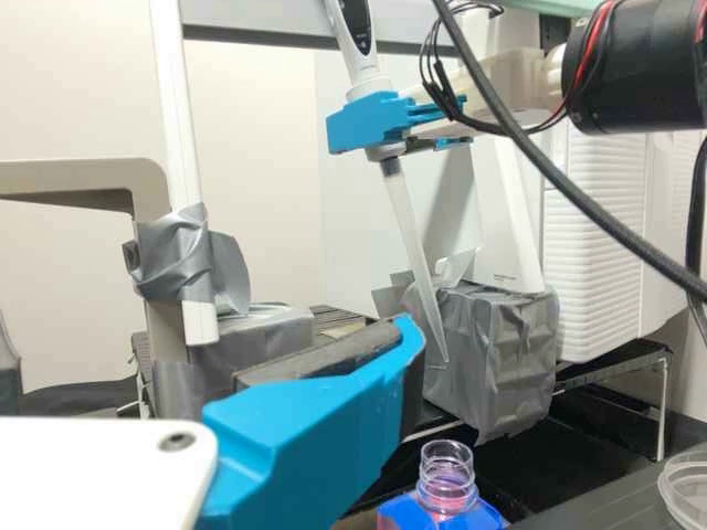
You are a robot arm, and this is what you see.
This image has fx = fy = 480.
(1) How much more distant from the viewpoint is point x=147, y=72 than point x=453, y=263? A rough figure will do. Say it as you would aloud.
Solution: Four hundred sixty-two millimetres.
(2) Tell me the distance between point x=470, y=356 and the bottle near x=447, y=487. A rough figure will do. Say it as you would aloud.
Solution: One hundred twenty-nine millimetres.
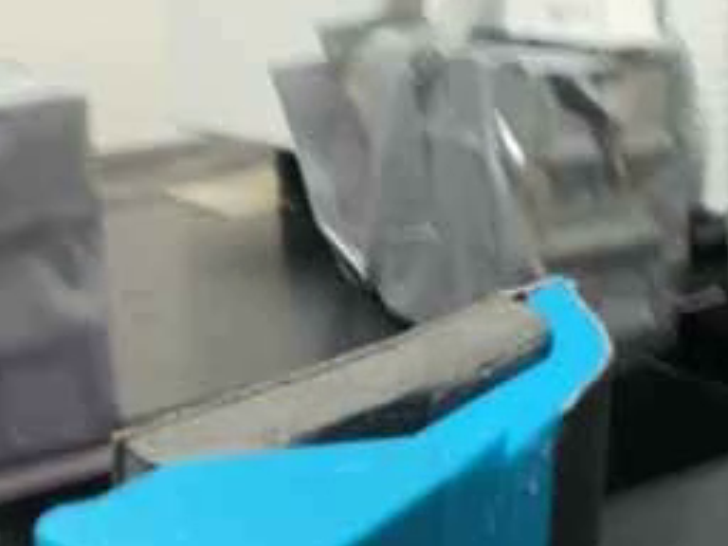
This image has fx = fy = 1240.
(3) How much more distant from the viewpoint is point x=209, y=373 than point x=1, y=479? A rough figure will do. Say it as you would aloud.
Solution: Seventy millimetres.
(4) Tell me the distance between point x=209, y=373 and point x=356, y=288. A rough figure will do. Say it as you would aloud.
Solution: One hundred fourteen millimetres.
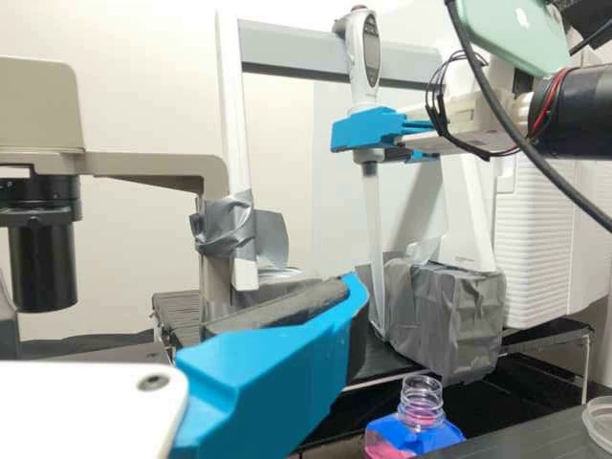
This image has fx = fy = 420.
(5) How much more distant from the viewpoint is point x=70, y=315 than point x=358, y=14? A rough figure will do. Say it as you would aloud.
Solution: Five hundred ninety-nine millimetres.
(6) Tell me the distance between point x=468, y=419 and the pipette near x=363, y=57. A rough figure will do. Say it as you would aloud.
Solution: Five hundred ninety-one millimetres.
